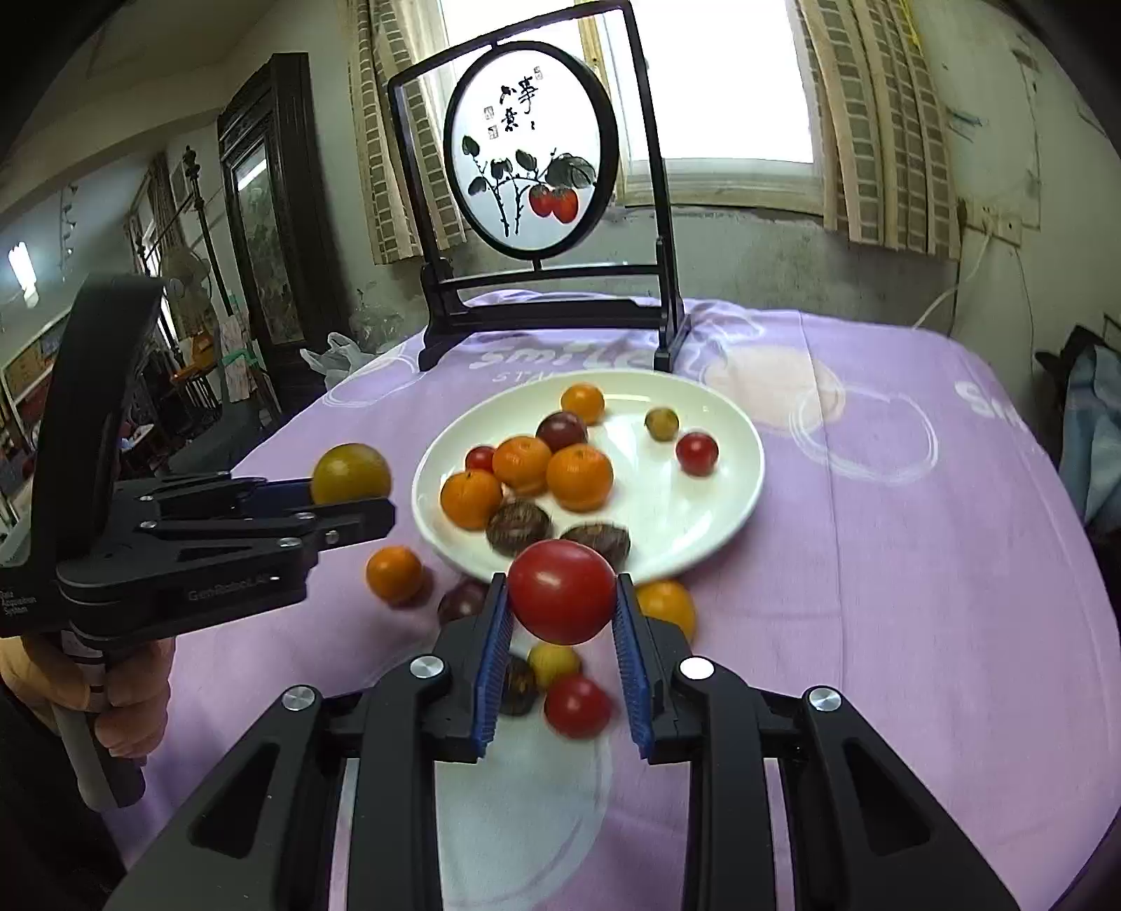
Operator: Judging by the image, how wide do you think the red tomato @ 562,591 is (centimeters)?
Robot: 3
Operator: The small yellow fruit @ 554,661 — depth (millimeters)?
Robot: 198
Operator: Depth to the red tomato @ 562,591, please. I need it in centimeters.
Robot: 11
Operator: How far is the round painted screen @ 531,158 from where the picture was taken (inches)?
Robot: 16
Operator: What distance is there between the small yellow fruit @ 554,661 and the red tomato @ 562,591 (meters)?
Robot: 0.11
